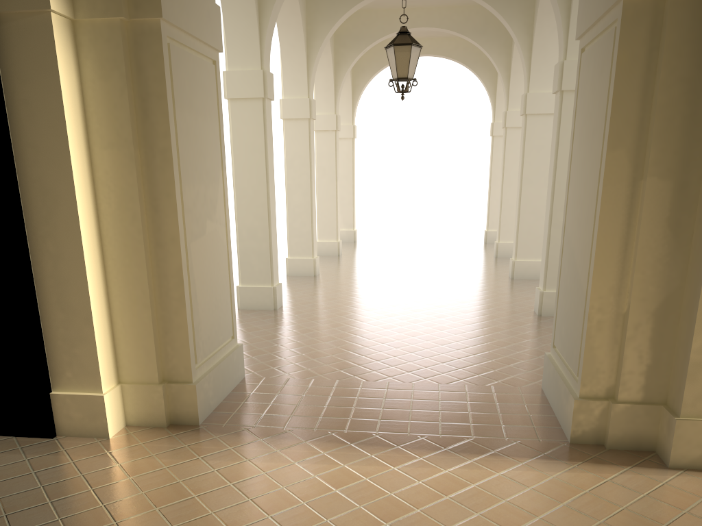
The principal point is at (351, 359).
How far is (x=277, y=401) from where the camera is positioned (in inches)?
256

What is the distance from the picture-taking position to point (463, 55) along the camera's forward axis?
19637mm

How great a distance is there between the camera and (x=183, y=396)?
5.82m

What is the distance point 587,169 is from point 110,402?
4818 mm

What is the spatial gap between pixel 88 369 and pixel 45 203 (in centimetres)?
148

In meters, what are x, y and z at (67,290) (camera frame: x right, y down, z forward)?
(-2.49, -0.60, 5.27)

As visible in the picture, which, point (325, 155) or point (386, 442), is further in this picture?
point (325, 155)

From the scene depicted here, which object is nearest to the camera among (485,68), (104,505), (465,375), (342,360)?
(104,505)

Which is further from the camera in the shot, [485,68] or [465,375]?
[485,68]

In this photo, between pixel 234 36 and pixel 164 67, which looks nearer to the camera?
pixel 164 67

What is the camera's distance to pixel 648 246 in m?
4.82

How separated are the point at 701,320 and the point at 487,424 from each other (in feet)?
6.77

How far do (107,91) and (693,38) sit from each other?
457 centimetres

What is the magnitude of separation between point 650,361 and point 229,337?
169 inches

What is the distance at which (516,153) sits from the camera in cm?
1671

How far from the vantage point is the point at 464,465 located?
5044 mm

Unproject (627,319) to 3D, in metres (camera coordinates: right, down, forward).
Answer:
(2.32, -0.33, 5.03)

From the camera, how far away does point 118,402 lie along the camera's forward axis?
18.8 ft

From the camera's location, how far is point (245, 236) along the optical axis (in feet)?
34.8

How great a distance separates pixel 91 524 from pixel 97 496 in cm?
41

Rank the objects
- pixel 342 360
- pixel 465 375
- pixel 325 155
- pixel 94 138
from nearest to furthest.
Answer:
pixel 94 138 → pixel 465 375 → pixel 342 360 → pixel 325 155

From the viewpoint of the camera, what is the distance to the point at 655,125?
4564 millimetres

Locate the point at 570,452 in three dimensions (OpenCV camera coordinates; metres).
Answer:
(1.92, 0.82, 5.26)
